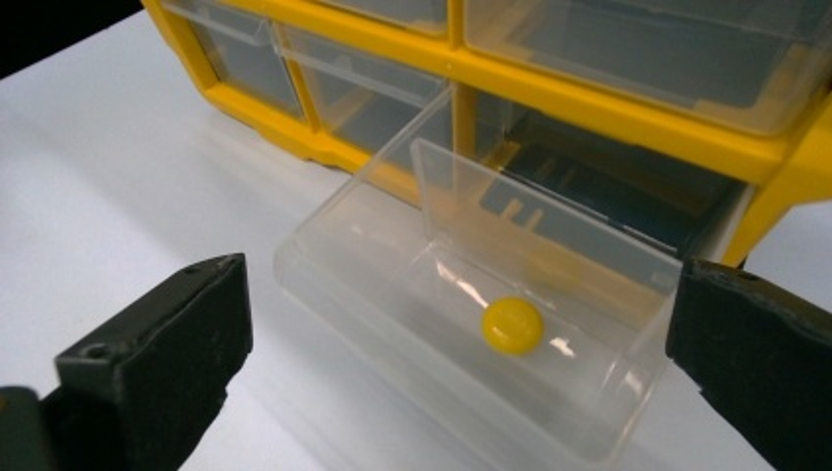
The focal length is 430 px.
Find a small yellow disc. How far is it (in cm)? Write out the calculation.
Pixel: (513, 320)
Opposite edges: (481, 325), (542, 325)
Span in pixels = 542 − 481 = 61 px
Physical span ≈ 2.8 cm
Depth = focal length × physical span ÷ span in pixels = 430 × 2.8 ÷ 61 = 19.7 cm
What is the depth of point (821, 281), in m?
0.23
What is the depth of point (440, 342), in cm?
22.5
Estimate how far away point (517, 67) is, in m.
0.17
